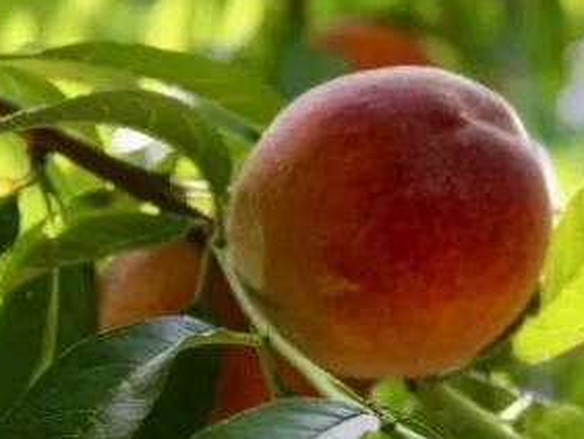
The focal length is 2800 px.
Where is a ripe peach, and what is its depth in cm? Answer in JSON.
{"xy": [390, 220], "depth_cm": 60.5}
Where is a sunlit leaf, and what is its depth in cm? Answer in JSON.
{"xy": [90, 110], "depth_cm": 57.1}
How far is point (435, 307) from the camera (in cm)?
61.1
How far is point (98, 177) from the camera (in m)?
0.648
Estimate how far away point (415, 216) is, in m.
0.606
